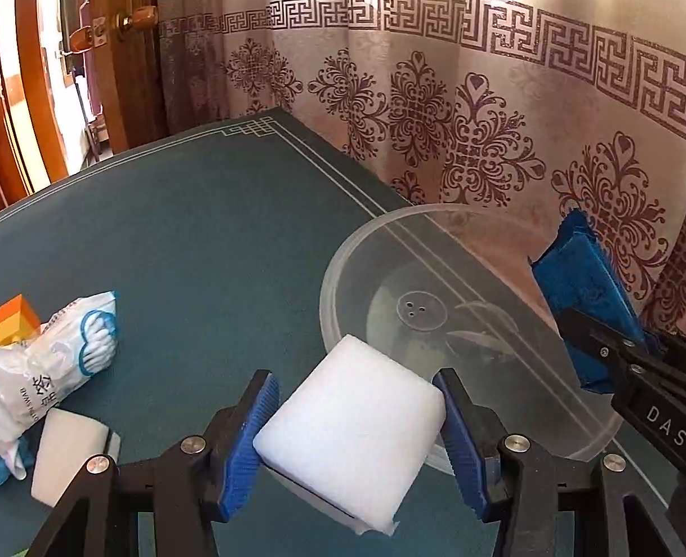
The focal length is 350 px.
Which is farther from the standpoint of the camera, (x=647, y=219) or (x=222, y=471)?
(x=647, y=219)

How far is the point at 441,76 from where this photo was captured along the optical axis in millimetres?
315

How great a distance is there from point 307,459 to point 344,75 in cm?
51.6

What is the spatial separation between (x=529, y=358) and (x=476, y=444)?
172 mm

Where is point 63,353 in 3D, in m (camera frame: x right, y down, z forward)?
(-0.165, 0.043, 0.152)

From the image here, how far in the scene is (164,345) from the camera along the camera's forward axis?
0.21 meters

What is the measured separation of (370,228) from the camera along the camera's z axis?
25.6cm

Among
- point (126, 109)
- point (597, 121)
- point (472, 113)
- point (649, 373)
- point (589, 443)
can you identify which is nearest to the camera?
point (649, 373)

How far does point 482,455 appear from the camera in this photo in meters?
0.07

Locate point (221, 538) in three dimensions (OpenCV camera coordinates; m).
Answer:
(-0.065, 0.132, 0.133)

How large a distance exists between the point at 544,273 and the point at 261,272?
0.20m

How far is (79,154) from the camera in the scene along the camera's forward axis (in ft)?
6.99

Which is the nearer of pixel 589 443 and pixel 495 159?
pixel 589 443

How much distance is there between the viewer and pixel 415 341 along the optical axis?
22.5 centimetres

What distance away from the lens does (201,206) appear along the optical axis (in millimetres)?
330

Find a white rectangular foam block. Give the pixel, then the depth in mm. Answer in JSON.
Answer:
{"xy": [350, 431], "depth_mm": 92}

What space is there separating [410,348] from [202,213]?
238 millimetres

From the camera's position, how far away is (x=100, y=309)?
0.18 m
